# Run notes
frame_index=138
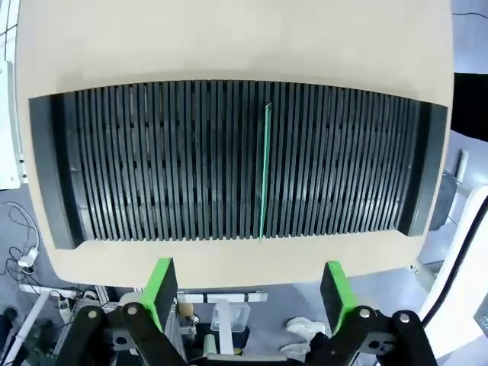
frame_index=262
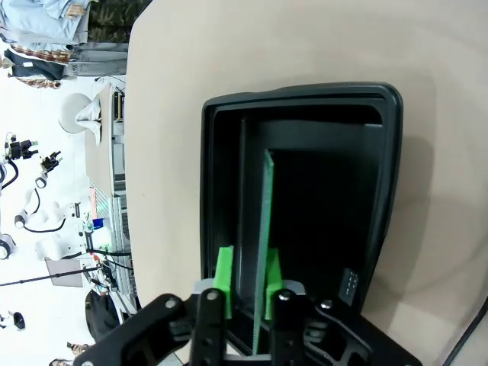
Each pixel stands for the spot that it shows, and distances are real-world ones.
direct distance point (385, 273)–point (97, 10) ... 1.732 m
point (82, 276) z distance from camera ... 2.302 m
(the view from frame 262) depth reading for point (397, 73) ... 0.111 m
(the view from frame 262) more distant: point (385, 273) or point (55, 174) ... point (55, 174)
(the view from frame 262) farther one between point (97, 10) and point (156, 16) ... point (97, 10)
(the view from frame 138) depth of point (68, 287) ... 1.378 m
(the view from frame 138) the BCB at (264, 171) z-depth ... 0.292 m
